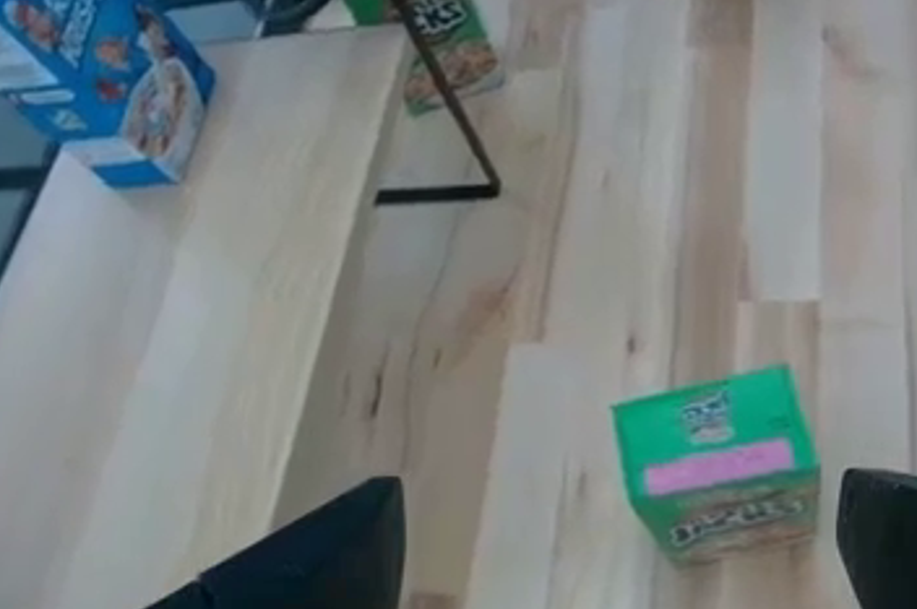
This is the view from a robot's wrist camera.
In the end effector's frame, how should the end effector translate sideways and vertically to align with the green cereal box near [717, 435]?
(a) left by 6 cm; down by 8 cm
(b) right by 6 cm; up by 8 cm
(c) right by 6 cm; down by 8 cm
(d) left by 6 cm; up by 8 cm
(c) right by 6 cm; down by 8 cm
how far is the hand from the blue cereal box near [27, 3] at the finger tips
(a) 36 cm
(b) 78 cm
(a) 36 cm
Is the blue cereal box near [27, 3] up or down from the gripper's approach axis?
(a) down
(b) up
(b) up
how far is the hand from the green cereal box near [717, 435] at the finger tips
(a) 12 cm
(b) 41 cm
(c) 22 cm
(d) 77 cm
(c) 22 cm
